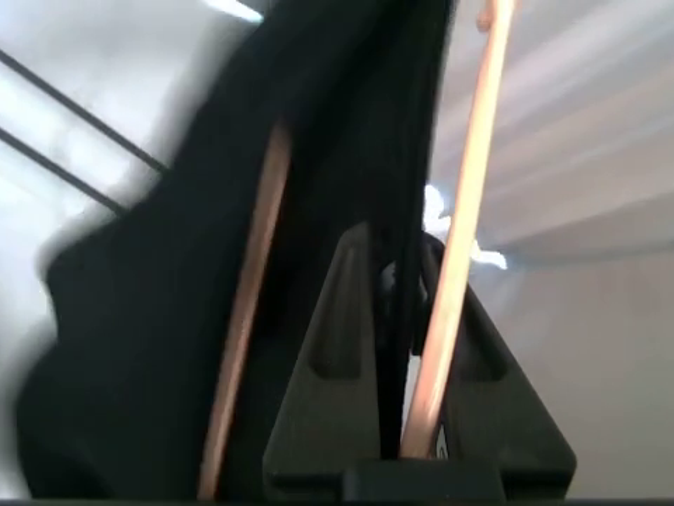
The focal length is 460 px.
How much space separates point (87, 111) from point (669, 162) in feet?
4.379

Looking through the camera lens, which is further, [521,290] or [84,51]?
[521,290]

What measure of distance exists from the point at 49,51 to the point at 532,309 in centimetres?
138.6

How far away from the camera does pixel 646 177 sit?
1.073m

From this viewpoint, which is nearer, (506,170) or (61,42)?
(61,42)

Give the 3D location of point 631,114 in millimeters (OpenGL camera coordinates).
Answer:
(656, 308, -975)

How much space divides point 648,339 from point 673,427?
0.700 ft

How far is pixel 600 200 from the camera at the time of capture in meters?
1.191

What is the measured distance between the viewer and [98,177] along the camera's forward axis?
1018 mm

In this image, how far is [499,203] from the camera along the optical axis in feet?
4.523

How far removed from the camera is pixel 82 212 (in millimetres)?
991

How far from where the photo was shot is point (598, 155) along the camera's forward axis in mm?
1090

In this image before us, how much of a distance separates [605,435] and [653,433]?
0.093 meters

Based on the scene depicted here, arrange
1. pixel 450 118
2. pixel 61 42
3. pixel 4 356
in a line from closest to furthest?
pixel 4 356
pixel 61 42
pixel 450 118

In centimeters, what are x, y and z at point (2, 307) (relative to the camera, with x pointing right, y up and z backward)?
(-64.0, -10.3, -87.7)

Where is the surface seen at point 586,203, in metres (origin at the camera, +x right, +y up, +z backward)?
(0.688, 0.138, -1.218)

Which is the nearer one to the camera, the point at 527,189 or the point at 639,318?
the point at 639,318

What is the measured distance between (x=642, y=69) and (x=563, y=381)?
732 millimetres

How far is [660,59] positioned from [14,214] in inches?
52.25

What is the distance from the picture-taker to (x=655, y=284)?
1.101 m

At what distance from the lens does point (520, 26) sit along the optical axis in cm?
93.6

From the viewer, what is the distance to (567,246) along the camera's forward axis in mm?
1355

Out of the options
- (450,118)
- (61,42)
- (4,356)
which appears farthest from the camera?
(450,118)
